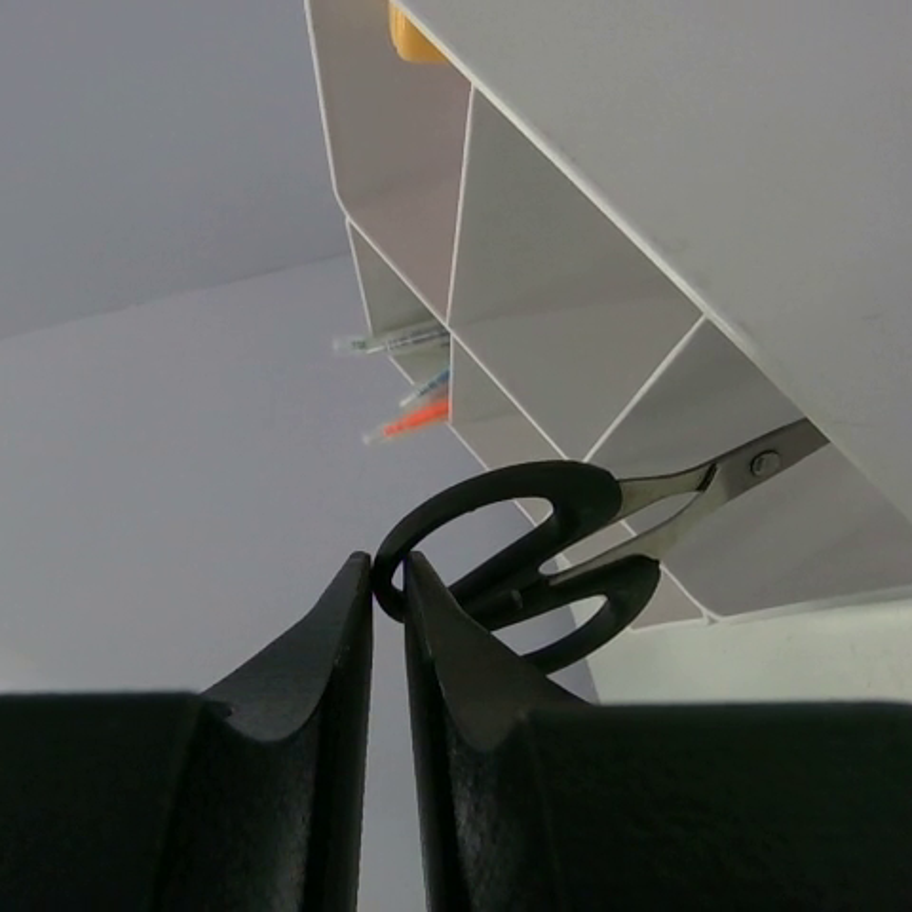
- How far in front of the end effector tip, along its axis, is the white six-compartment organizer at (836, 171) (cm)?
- Around 2.8 cm forward.
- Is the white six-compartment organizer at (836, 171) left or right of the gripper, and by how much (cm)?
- Approximately 7.0 cm right.
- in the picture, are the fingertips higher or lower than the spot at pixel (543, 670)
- In the picture, the fingertips appear higher than the spot at pixel (543, 670).
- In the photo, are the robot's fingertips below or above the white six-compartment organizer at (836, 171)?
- The robot's fingertips appear below the white six-compartment organizer at (836, 171) in the photo.
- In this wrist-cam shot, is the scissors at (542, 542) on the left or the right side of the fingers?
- Looks like right.
